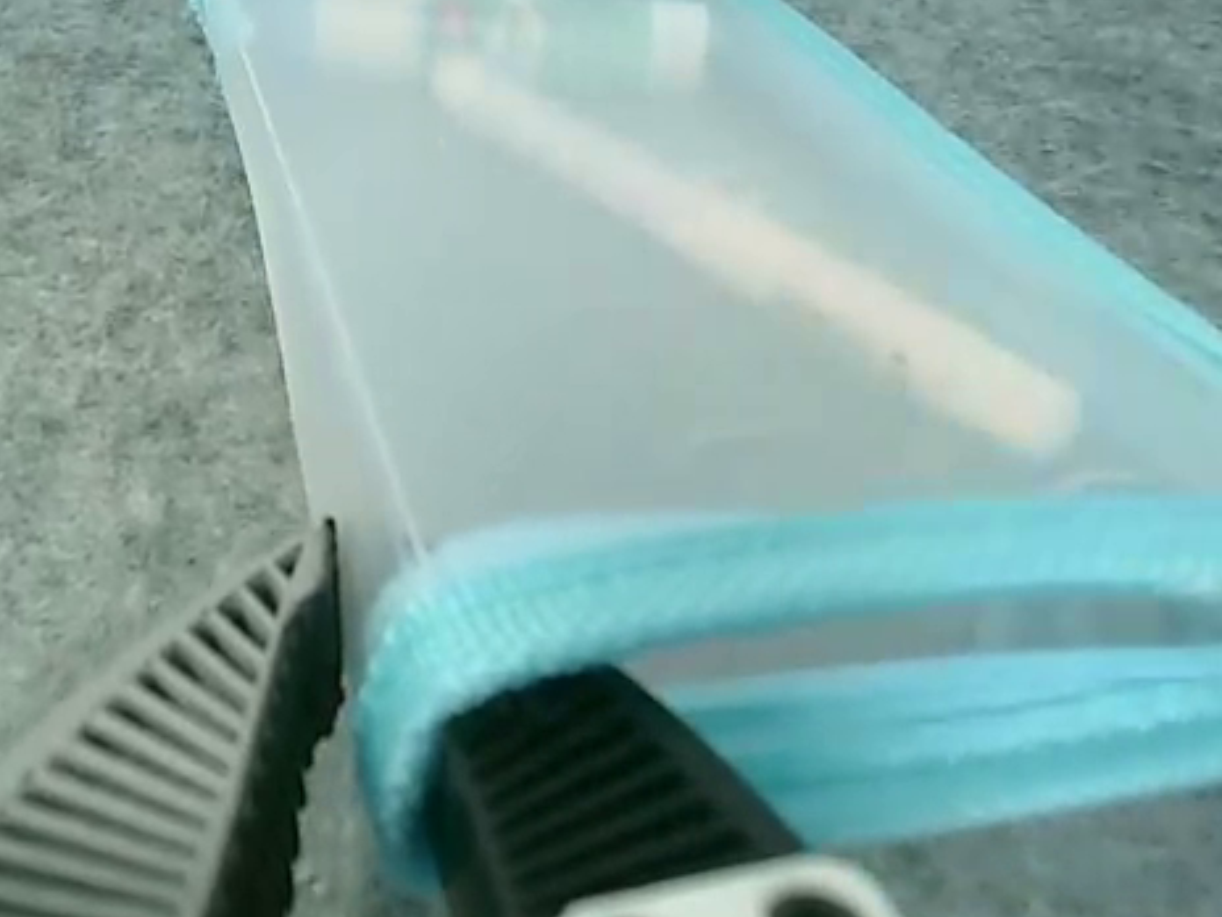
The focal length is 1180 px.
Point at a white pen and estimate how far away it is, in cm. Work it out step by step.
Location: (749, 256)
Endpoints: (436, 66), (1073, 438)
Apparent size = √((1073 - 436)² + (438 - 66)²) = 738 px
Physical size ≈ 13.9 cm
Depth = focal length · physical size / apparent size = 1180 · 13.9 / 738 = 22.2 cm
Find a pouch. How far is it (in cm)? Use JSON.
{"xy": [696, 359], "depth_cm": 20.4}
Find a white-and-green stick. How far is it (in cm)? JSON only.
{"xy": [512, 25], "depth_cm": 25.4}
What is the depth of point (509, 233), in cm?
21.9
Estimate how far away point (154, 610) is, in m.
0.188
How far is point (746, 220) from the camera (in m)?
0.223
